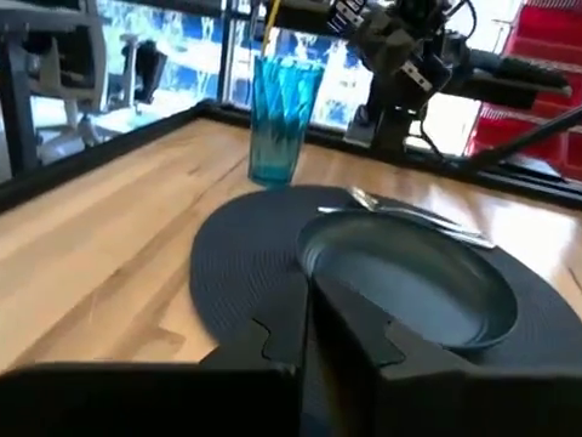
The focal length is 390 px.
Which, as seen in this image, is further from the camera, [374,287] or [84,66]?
[84,66]

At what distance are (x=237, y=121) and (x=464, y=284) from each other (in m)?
0.53

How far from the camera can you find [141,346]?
25.5cm

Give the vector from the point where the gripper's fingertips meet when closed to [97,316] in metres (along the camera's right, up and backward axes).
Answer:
(-0.143, -0.049, -0.161)

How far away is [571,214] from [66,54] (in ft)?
7.37

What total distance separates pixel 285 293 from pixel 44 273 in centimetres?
28.6

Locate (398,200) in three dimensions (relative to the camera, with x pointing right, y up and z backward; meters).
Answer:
(0.149, 0.024, -0.558)

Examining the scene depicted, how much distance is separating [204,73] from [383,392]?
3.65m

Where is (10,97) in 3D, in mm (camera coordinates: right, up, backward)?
(-859, 369, -1151)

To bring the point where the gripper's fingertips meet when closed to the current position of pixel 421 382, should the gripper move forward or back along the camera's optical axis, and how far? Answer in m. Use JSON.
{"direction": "back", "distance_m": 0.064}

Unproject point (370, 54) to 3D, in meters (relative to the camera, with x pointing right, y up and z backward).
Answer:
(0.096, 0.200, -0.486)

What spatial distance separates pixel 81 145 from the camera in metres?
2.36

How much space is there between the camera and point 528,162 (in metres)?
0.78

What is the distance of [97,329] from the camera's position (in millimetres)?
260

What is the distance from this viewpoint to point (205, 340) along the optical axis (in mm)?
271

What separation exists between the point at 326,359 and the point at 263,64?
432mm

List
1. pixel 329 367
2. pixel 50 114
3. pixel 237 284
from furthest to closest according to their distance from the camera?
pixel 50 114
pixel 237 284
pixel 329 367

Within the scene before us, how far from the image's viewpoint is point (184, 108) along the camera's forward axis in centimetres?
72.1

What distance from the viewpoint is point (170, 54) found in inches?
132.10

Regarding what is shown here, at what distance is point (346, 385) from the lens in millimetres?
70

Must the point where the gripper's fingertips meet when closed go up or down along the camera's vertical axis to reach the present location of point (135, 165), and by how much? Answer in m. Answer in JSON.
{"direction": "up", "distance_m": 0.091}

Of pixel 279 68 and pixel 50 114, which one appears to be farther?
pixel 50 114

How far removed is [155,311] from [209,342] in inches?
1.97

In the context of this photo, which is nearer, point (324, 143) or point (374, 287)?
point (374, 287)

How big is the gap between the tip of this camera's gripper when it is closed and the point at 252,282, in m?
0.23

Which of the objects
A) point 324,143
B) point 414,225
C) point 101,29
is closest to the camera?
point 414,225

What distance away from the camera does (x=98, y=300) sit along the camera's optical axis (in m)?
0.28
